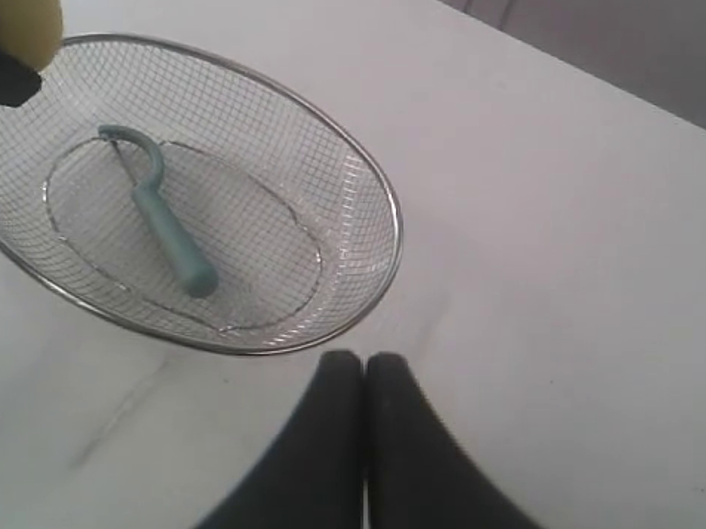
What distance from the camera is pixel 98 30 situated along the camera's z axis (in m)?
0.623

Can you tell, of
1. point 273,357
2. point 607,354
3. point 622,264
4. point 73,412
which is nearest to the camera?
point 73,412

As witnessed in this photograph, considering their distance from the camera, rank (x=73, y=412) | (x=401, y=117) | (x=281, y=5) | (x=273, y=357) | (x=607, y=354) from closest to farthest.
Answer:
(x=73, y=412) → (x=273, y=357) → (x=607, y=354) → (x=401, y=117) → (x=281, y=5)

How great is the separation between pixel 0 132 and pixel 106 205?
8.5cm

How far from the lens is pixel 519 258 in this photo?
563mm

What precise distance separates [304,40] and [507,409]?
0.372m

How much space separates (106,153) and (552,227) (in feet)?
1.152

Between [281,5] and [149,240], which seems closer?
[149,240]

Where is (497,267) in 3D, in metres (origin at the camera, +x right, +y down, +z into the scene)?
(0.110, 0.002, 0.555)

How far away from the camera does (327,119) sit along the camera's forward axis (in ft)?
1.702

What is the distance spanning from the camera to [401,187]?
1.911 ft

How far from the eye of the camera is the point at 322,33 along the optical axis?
66.5cm

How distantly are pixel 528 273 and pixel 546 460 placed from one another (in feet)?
0.464

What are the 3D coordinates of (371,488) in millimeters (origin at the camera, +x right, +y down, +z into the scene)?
(2, 30, 100)

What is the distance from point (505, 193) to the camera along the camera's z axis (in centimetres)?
59.6

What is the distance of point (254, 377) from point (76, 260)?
145 millimetres

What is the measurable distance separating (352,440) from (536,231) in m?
0.511

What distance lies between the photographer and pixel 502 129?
0.635 m

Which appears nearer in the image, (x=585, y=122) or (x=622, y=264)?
(x=622, y=264)

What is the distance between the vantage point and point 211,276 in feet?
1.595

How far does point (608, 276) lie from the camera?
56.8 cm

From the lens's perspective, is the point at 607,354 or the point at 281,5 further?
the point at 281,5

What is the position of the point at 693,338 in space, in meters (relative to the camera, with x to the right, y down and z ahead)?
(0.252, 0.054, 0.549)
